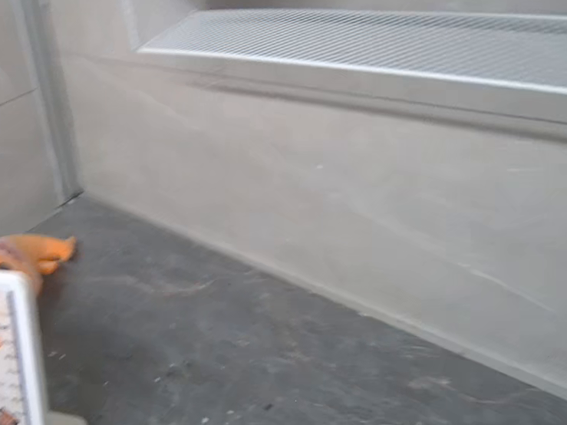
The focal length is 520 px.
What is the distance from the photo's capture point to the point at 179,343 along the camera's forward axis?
0.58 m

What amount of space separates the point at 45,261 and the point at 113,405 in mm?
269

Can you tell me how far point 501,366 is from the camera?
0.58 m

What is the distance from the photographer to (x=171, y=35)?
0.55 metres

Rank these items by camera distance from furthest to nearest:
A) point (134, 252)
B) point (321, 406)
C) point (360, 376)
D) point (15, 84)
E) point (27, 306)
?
point (15, 84), point (134, 252), point (360, 376), point (321, 406), point (27, 306)

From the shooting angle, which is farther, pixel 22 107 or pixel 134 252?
pixel 22 107

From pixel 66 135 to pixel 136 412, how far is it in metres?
0.54

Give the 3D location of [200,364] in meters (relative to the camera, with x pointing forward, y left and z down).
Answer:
(0.558, 0.092, 0.157)

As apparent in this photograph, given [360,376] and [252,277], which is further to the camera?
[252,277]

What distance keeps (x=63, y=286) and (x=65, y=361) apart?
143mm

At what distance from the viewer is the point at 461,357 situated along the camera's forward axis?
58.7cm

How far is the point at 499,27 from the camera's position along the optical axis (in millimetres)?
461

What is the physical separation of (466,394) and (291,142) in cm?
29.9

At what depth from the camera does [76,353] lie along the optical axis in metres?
0.56

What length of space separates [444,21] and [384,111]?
10.1 cm

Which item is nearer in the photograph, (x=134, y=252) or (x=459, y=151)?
(x=459, y=151)

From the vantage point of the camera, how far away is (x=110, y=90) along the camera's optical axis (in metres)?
0.77

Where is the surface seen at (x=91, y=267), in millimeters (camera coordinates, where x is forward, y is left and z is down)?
(702, 275, 73)

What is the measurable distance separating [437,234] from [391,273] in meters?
0.07

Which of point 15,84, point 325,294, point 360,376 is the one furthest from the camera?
point 15,84

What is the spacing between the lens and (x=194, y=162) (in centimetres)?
73.1

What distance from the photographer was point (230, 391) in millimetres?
531

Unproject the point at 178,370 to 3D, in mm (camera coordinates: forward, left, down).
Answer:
(550, 115, 163)
